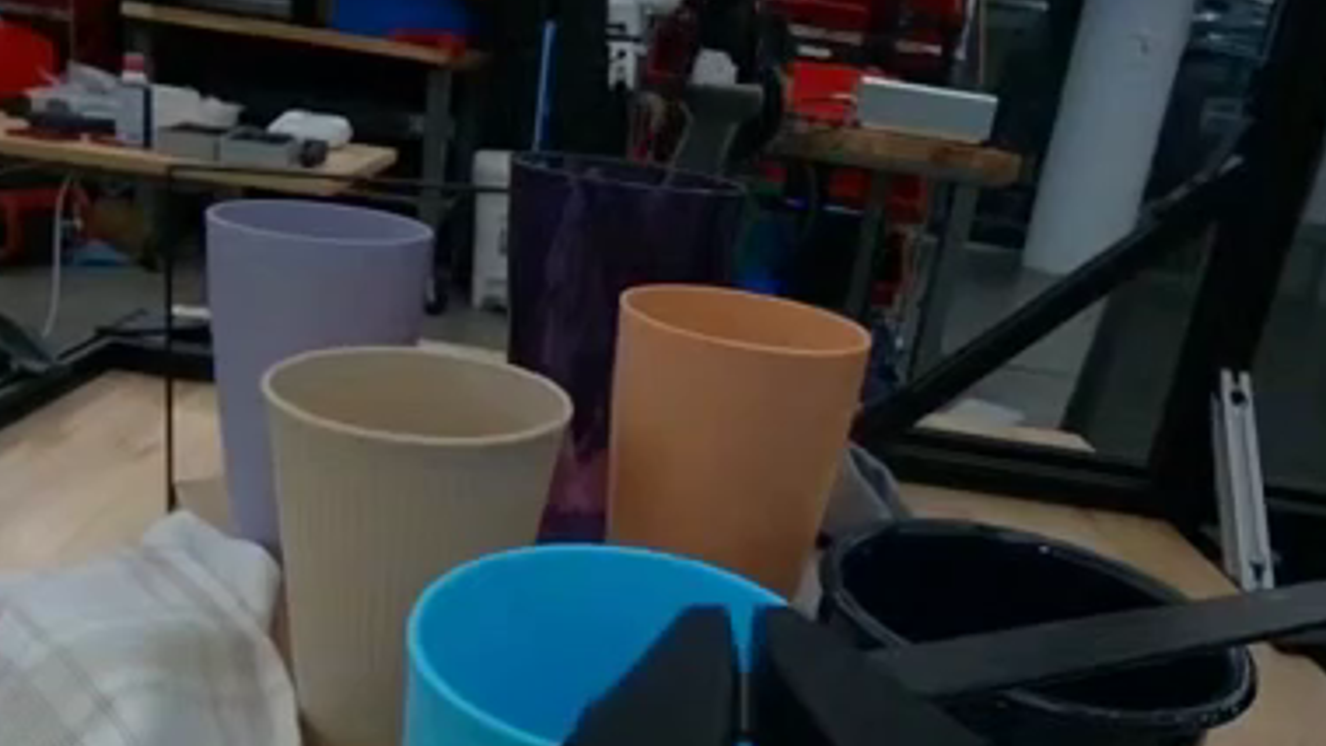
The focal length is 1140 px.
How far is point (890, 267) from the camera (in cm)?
363.0
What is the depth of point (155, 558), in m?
0.380
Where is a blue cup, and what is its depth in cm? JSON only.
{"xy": [533, 625], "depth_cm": 26.2}
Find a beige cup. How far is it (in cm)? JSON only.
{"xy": [456, 478], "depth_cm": 28.4}
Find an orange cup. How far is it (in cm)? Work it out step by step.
Position in the image: (736, 362)
Opposite edges: (613, 395), (837, 462)
Size in pixels = √((837 − 613)² + (462 − 395)²) = 234 px
True size ≈ 7.0 cm
Distance from the camera = focal length × true size / size in pixels = 1140 × 7.0 / 234 = 34.1 cm
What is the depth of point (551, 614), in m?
0.263
